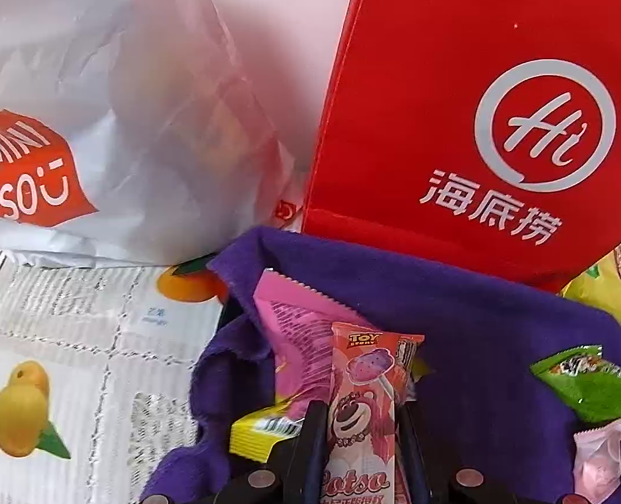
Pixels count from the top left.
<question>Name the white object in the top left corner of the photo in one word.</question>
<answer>Bag</answer>
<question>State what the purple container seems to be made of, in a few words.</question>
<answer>Soft fabric, like felt</answer>
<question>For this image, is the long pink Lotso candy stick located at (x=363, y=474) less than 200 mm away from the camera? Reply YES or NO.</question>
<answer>YES</answer>
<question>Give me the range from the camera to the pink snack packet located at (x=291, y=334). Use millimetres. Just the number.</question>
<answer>159</answer>
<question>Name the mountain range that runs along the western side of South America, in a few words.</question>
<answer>The Andes</answer>
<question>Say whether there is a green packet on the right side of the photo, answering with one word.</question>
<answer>Yes</answer>
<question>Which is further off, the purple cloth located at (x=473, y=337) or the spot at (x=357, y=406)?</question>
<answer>purple cloth located at (x=473, y=337)</answer>
